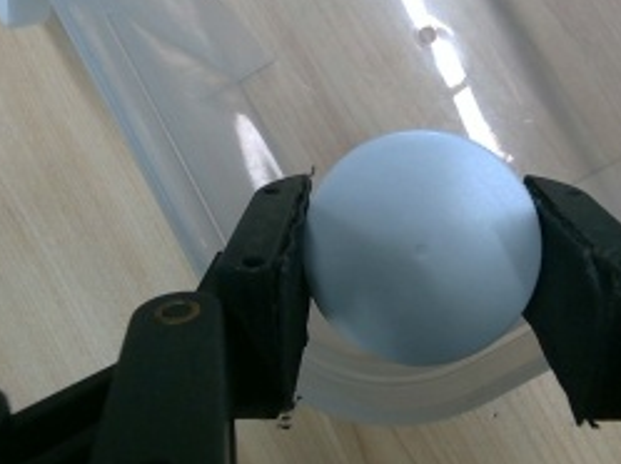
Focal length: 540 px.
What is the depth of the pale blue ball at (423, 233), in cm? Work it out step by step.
Actual size ≈ 3.7 cm
Opposite edges: (423, 130), (423, 365)
Size in pixels = 365 − 130 = 235 px
Distance from the camera = focal length × actual size ÷ size in pixels = 540 × 3.7 ÷ 235 = 8.5 cm
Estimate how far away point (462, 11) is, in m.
0.194
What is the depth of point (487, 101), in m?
0.195
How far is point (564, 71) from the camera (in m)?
0.194
